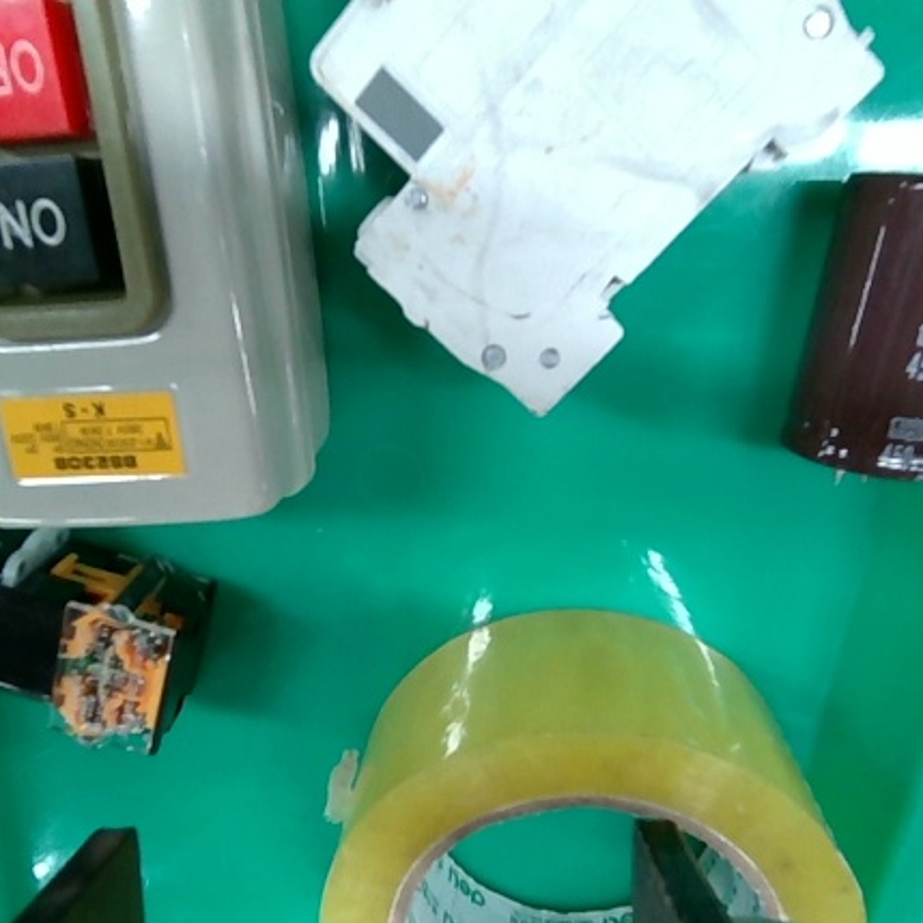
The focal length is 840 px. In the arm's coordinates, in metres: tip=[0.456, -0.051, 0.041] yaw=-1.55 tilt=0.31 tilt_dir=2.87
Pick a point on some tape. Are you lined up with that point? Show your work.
Tape: at (569, 708)
Going straight down, the gripper lands at: (391, 840)
Offset right in the image: about 0.035 m
Offset up in the image: about 0.026 m
Image right, in the arm's axes = (cos(yaw), sin(yaw)) = (cos(-1.55), sin(-1.55)) = (0.021, -1.000)
Image up, in the arm's axes = (-sin(yaw), cos(yaw)) = (1.000, 0.021)
Move = offset right * image right + offset up * image up = 0.035 * (0.021, -1.000) + 0.026 * (1.000, 0.021) = (0.027, -0.034) m
Goal = tip + move = (0.456, -0.051) + (0.027, -0.034) = (0.483, -0.085) m
Length of the move = sqrt(0.027^2 + (-0.034)^2) = 0.043 m
Lined up (within 0.02 m)? 0.043 >= 0.02, so no
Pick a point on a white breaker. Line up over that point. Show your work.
White breaker: at (562, 134)
Going straight down, the gripper lands at: (391, 840)
Offset right in the image: about 0.030 m
Offset up in the image: about 0.126 m
Image right, in the arm's axes = (cos(yaw), sin(yaw)) = (cos(-1.55), sin(-1.55)) = (0.021, -1.000)
Image up, in the arm's axes = (-sin(yaw), cos(yaw)) = (1.000, 0.021)
Move = offset right * image right + offset up * image up = 0.030 * (0.021, -1.000) + 0.126 * (1.000, 0.021) = (0.127, -0.027) m
Goal = tip + move = (0.456, -0.051) + (0.127, -0.027) = (0.583, -0.078) m
Length of the move = sqrt(0.127^2 + (-0.027)^2) = 0.130 m
Lined up already (within 0.02 m)? 0.130 >= 0.02, so no
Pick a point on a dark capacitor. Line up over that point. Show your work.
Dark capacitor: at (921, 248)
Going straight down, the gripper lands at: (391, 840)
Offset right in the image: about 0.090 m
Offset up in the image: about 0.109 m
Image right, in the arm's axes = (cos(yaw), sin(yaw)) = (cos(-1.55), sin(-1.55)) = (0.021, -1.000)
Image up, in the arm's axes = (-sin(yaw), cos(yaw)) = (1.000, 0.021)
Move = offset right * image right + offset up * image up = 0.090 * (0.021, -1.000) + 0.109 * (1.000, 0.021) = (0.111, -0.088) m
Goal = tip + move = (0.456, -0.051) + (0.111, -0.088) = (0.567, -0.139) m
Length of the move = sqrt(0.111^2 + (-0.088)^2) = 0.142 m
Lined up already (within 0.02 m)? 0.142 >= 0.02, so no
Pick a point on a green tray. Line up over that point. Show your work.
Green tray: at (883, 607)
Going straight down, the gripper lands at: (391, 840)
Offset right in the image: about 0.104 m
Offset up in the image: about 0.033 m
Image right, in the arm's axes = (cos(yaw), sin(yaw)) = (cos(-1.55), sin(-1.55)) = (0.021, -1.000)
Image up, in the arm's axes = (-sin(yaw), cos(yaw)) = (1.000, 0.021)
Move = offset right * image right + offset up * image up = 0.104 * (0.021, -1.000) + 0.033 * (1.000, 0.021) = (0.035, -0.103) m
Goal = tip + move = (0.456, -0.051) + (0.035, -0.103) = (0.491, -0.154) m
Length of the move = sqrt(0.035^2 + (-0.103)^2) = 0.109 m
Lined up already (within 0.02 m)? 0.109 >= 0.02, so no
